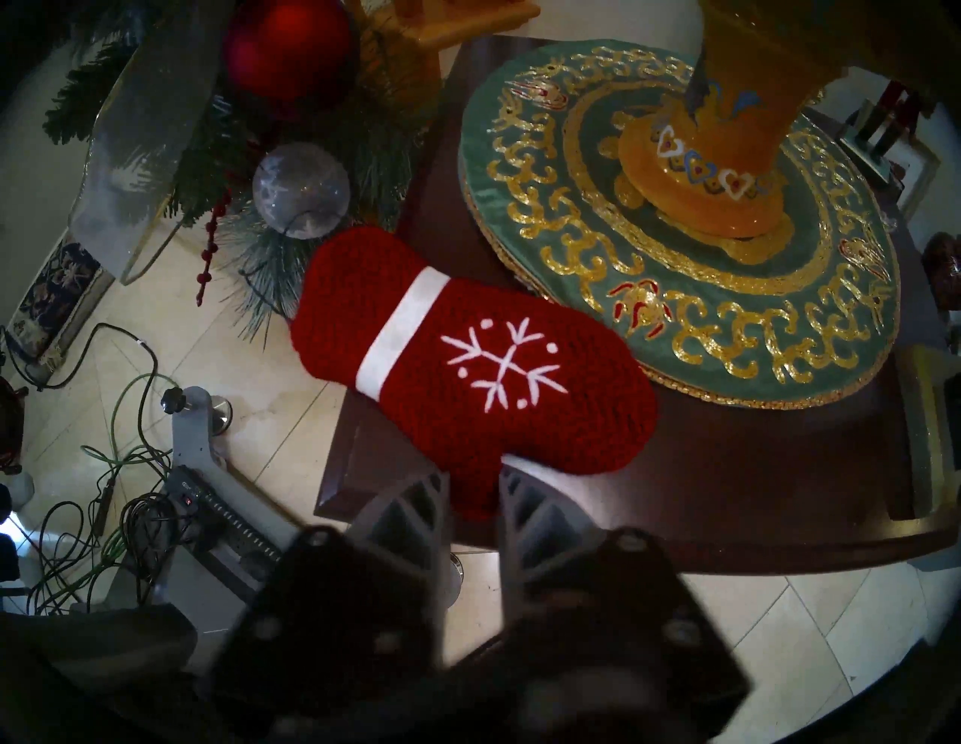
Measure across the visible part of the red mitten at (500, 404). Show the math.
Physical span ≈ 12.6 cm
Opposite edges: (294, 319), (631, 458)
Span in pixels = sqrt((631 - 294)^2 + (458 - 319)^2) = 365 px
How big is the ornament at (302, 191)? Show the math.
Physical span ≈ 7.4 cm
Opposite edges: (261, 162), (340, 219)
Span in pixels = sqrt((340 - 261)^2 + (219 - 162)^2) = 97 px
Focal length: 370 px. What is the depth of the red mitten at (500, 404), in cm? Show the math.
Depth = focal length * physical span / span in pixels = 370 * 12.6 / 365 = 12.8 cm
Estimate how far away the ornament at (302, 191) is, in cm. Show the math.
Depth = focal length * physical span / span in pixels = 370 * 7.4 / 97 = 28.2 cm
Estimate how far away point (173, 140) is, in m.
0.16
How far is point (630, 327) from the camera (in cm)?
13.4
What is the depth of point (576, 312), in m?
0.13
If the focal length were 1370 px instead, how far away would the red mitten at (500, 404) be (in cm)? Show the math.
Depth = focal length * physical span / span in pixels = 1370 * 12.6 / 365 = 47.3 cm
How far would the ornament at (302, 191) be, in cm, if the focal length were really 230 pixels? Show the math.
Depth = focal length * physical span / span in pixels = 230 * 7.4 / 97 = 17.5 cm
